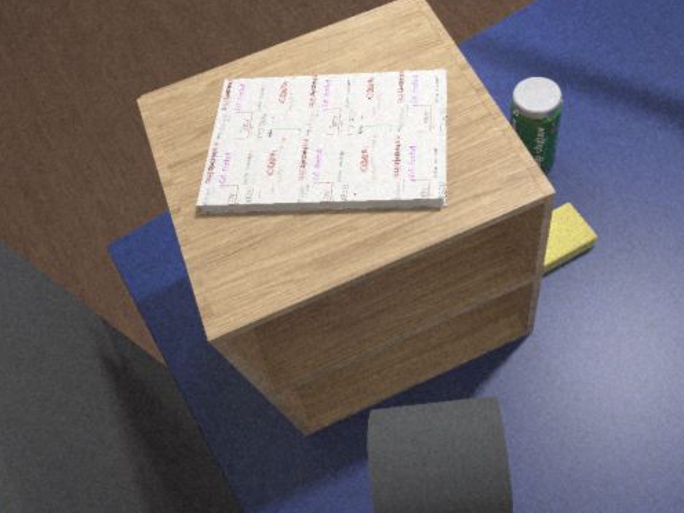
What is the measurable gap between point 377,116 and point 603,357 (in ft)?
1.51

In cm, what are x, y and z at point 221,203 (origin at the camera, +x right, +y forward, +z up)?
(-11.2, 63.1, 5.0)

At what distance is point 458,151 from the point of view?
0.63m

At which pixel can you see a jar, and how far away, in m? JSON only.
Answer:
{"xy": [537, 117], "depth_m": 0.874}

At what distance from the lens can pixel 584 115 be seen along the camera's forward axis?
103.6 centimetres

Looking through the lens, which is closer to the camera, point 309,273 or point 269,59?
point 309,273

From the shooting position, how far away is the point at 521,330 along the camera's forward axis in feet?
2.84

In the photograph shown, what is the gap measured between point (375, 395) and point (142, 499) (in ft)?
1.06

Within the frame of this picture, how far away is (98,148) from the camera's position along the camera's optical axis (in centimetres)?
240.1

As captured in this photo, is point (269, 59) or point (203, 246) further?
point (269, 59)

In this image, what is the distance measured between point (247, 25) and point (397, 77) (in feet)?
6.85

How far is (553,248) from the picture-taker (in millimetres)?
892

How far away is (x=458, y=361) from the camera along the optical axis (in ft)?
2.83

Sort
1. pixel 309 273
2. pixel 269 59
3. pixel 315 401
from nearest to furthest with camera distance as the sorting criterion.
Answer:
pixel 309 273
pixel 269 59
pixel 315 401

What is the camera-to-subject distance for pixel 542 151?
93.3 centimetres

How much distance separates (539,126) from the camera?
2.902ft

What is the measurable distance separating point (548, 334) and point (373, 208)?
0.39 m

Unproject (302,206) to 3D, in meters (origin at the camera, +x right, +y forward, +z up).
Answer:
(-0.036, 0.623, 0.048)

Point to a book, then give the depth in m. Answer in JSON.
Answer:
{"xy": [328, 144], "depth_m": 0.642}
